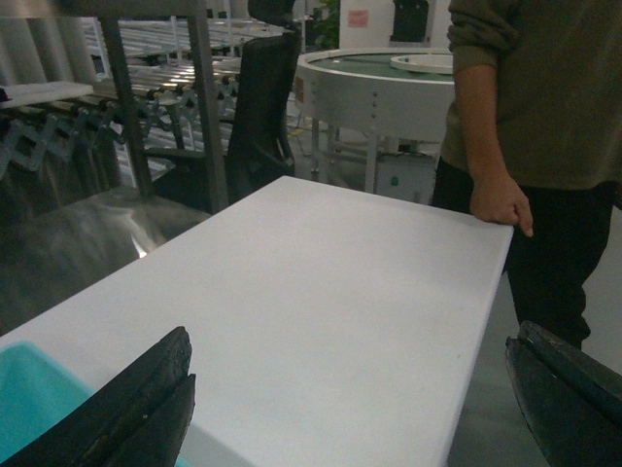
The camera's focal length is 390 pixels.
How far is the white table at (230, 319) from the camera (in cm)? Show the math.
True span ≈ 51.0 cm
Opposite edges: (87, 289), (471, 370)
Span in pixels = √((471 - 87)² + (370 - 289)²) = 392 px
Depth = focal length · true span / span in pixels = 390 · 51.0 / 392 = 50.7 cm
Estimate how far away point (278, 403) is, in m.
0.393
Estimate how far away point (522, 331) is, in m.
0.101
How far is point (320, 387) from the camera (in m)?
0.412
